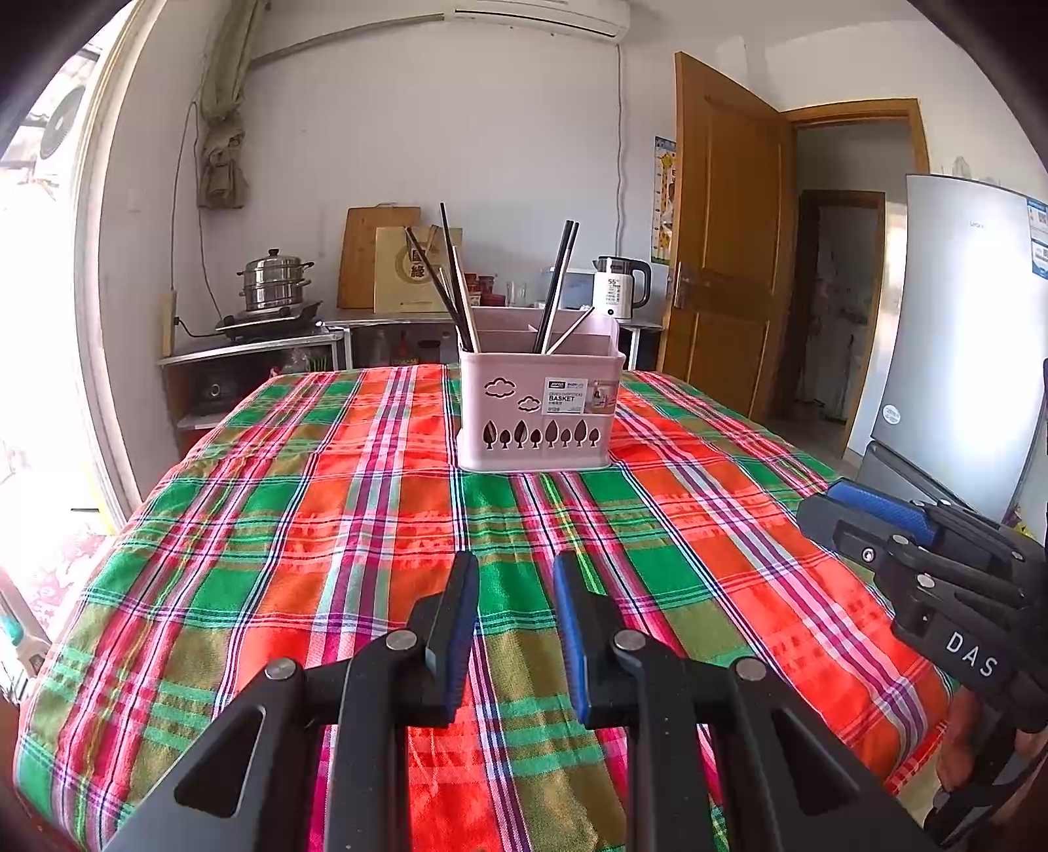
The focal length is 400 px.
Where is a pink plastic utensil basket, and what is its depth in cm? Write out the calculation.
Location: (532, 412)
Opposite edges: (461, 388), (617, 394)
Size in pixels = sqrt((617 - 461)^2 + (394 - 388)^2) = 156 px
Actual size ≈ 13.9 cm
Distance = focal length * actual size / size in pixels = 400 * 13.9 / 156 = 35.6 cm
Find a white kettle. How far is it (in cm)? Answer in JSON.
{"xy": [613, 282], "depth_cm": 127.2}
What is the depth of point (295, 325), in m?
1.138
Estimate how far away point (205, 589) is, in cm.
19.4
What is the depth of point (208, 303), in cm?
121.3
